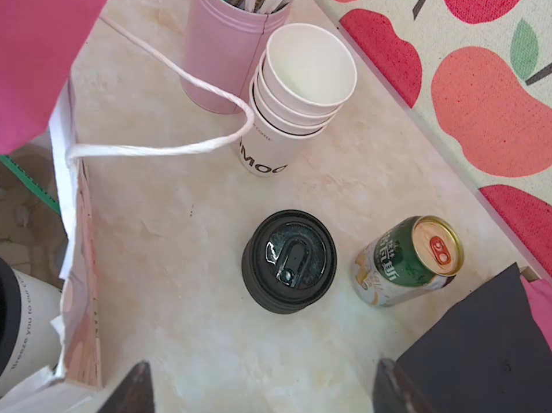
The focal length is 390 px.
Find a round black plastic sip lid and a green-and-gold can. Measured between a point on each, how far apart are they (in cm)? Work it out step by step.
Round black plastic sip lid: at (289, 259), depth ~ 37.2 cm
Green-and-gold can: at (408, 264), depth ~ 35.3 cm
Gap in the image plane ~ 10.7 cm
Depth gap = 37.2 - 35.3 = 1.9 cm
Distance = sqrt(gap in the image plane**2 + depth gap**2) = sqrt(10.7**2 + 1.9**2) = 10.9 cm
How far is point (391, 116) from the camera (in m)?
0.574
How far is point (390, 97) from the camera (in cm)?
59.2
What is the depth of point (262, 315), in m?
0.400
